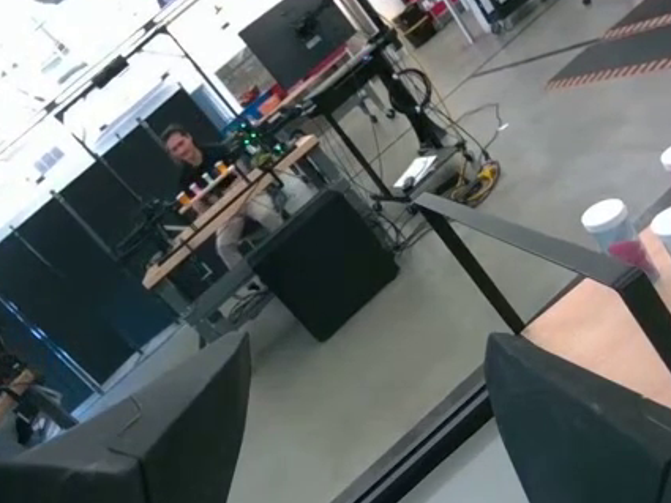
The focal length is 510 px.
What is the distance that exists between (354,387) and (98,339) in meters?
2.09

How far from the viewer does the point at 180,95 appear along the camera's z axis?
323.6cm

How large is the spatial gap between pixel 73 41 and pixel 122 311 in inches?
68.17

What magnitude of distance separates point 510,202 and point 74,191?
8.462 feet

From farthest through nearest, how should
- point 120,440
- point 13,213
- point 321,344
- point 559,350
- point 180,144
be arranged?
point 13,213 > point 180,144 > point 321,344 > point 559,350 > point 120,440

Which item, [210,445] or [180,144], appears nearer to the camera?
[210,445]

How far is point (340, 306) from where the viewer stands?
8.296 ft

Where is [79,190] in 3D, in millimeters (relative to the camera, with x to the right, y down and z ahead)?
(-1611, -387, 3180)

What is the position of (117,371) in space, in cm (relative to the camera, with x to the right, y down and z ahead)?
(-145.8, 80.3, 335.6)

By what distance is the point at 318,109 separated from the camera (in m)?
2.70

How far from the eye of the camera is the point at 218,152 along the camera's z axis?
9.209 feet

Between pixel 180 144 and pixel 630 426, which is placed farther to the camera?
pixel 180 144

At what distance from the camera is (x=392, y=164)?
3319 millimetres

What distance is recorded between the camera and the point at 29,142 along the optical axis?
10.418 feet

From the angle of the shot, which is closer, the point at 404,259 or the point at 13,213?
the point at 404,259

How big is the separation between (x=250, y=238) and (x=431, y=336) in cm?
116.9

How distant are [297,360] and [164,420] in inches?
96.31

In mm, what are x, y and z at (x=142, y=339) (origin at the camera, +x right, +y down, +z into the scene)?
(-1288, 591, 3368)

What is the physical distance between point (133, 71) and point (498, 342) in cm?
358.1

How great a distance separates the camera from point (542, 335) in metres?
0.37

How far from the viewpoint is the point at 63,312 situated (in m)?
3.22

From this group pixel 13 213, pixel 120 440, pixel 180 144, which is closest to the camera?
pixel 120 440

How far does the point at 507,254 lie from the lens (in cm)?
208.1
